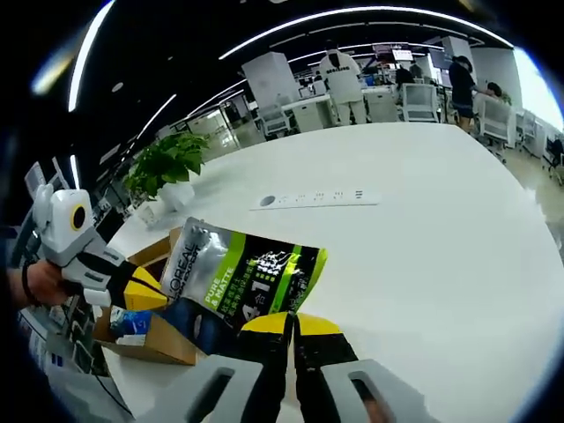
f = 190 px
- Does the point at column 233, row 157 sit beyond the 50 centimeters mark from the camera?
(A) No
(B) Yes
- B
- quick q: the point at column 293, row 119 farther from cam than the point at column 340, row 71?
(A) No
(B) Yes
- B
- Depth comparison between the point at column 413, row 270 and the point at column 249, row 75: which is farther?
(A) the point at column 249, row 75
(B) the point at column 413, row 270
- A
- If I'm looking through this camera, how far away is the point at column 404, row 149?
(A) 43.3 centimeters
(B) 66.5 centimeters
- A
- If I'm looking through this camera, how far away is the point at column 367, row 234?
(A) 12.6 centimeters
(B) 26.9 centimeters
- B
